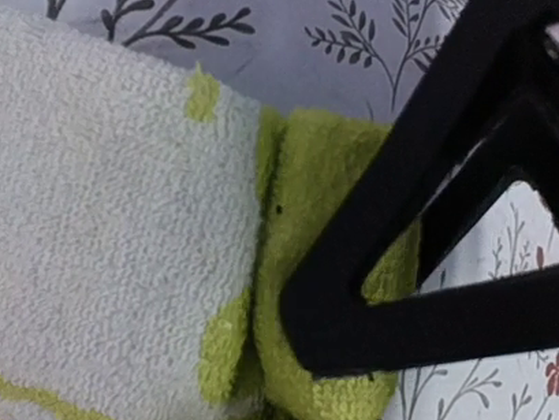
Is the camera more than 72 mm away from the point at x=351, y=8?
Yes
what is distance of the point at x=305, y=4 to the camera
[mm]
127 mm
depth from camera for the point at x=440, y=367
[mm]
127 mm
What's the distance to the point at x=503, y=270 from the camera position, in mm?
146 mm
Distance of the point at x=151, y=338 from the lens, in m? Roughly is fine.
0.08 m
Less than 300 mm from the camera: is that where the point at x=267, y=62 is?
Yes
